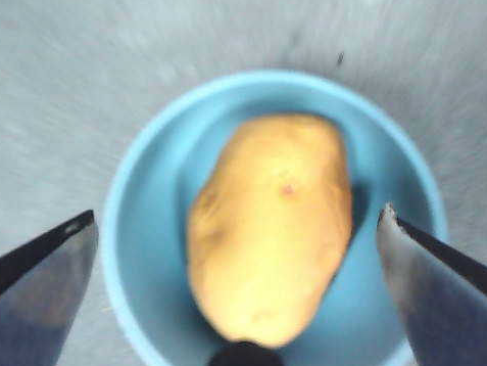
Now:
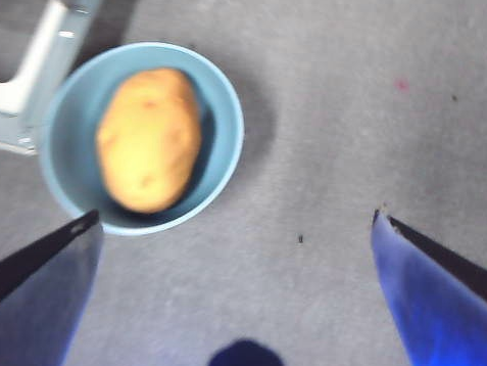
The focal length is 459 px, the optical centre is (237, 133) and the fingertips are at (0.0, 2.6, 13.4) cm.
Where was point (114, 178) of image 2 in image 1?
[210, 297]
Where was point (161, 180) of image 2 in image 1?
[287, 317]
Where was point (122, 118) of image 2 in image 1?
[239, 204]
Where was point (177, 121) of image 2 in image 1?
[327, 228]
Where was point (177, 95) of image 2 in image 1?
[332, 181]
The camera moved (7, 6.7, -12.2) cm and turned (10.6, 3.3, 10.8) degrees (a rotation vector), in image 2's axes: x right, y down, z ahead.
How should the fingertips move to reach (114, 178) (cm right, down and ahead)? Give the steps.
Match in image 1: (210, 297)
Lens distortion: small
Corrected for the turn = (210, 297) rotated by (-10.6, -3.3, -10.8) degrees = (223, 406)
Disparity in y = 406 − 178 = 228 px
Pixels from centre = 406 − 133 = 273 px
Depth = (focal length × move down − pixels from centre × move ahead) ÷ disparity = (459 × 6.7 − 273 × (-12.2)) ÷ 228 = (3075.3 − (-3330.6)) ÷ 228 = 6405.9 ÷ 228 = 28.1 cm
Right of the camera = (x − centre x) × depth ÷ focal length = (114 − 237) × 28.1 ÷ 459 = -7.5 cm
Down from the camera = (y − centre y) × depth ÷ focal length = (178 − 133) × 28.1 ÷ 459 = 2.8 cm
Offset = (right, down, depth) − fingertips = (-7.5, 2.8, 28.1) − (0.0, 2.6, 13.4) = (-7.5, 0.2, 14.7) cm
Between the fingers? no
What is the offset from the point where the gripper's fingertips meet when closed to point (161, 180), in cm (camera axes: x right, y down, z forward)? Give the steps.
Match in image 1: (287, 317)
Lens distortion: small
Corrected for the turn = (287, 317) rotated by (-10.6, -3.3, -10.8) degrees = (309, 411)
Disparity in y = 411 − 180 = 231 px
Pixels from centre = 411 − 133 = 278 px
Depth = (focal length × move down − pixels from centre × move ahead) ÷ disparity = (459 × 6.7 − 278 × (-12.2)) ÷ 231 = (3075.3 − (-3391.6)) ÷ 231 = 6466.9 ÷ 231 = 28.0 cm
Right of the camera = (x − centre x) × depth ÷ focal length = (161 − 237) × 28.0 ÷ 459 = -4.6 cm
Down from the camera = (y − centre y) × depth ÷ focal length = (180 − 133) × 28.0 ÷ 459 = 2.9 cm
Offset = (right, down, depth) − fingertips = (-4.6, 2.9, 28.0) − (0.0, 2.6, 13.4) = (-4.6, 0.3, 14.6) cm
Between the fingers? no
